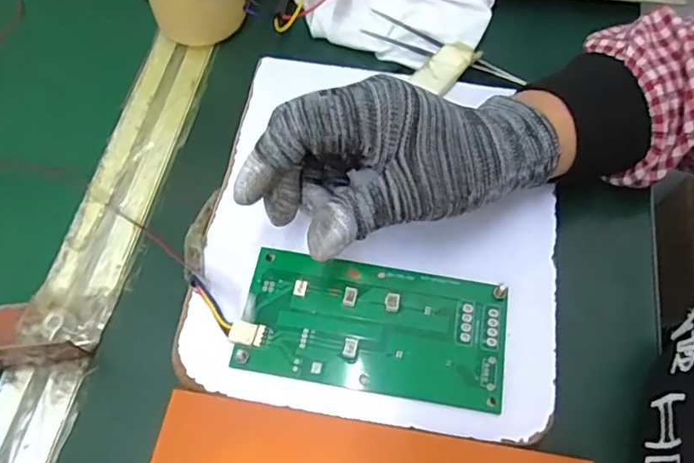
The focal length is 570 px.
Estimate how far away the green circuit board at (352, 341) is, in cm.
29.1
